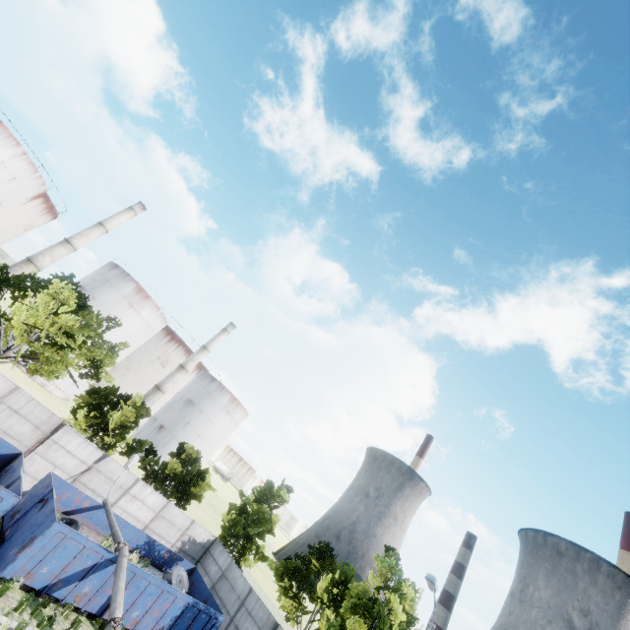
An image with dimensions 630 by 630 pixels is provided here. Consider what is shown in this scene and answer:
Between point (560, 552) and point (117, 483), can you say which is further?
point (560, 552)

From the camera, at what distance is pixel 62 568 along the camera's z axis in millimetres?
12664

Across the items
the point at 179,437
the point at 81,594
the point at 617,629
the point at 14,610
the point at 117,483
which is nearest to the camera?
the point at 14,610

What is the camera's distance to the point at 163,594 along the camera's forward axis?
15414mm

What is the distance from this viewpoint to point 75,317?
19453mm

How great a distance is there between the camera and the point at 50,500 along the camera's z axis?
13.7 m

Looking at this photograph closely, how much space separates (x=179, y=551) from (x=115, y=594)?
1253 cm

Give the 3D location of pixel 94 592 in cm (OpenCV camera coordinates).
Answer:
(-942, 1186, 1348)

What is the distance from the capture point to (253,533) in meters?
28.5

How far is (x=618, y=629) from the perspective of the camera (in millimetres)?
60906

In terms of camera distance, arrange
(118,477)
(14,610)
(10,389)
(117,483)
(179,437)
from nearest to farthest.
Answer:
(14,610)
(10,389)
(118,477)
(117,483)
(179,437)

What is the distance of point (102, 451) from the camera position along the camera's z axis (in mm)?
21156

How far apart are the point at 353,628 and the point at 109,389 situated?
2097cm

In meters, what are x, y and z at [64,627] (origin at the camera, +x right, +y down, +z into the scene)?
(-9.66, 12.05, 12.14)

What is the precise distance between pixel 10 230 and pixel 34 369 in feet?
263

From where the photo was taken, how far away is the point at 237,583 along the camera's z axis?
21516 millimetres

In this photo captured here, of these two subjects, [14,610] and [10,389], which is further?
[10,389]

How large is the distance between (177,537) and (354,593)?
12983mm

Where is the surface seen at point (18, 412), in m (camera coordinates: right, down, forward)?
(-15.75, 5.20, 16.72)

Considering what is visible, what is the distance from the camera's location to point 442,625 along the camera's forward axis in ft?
255

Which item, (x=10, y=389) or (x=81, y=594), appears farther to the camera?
(x=10, y=389)

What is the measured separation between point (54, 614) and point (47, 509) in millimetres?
3673

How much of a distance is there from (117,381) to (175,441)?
37.0m
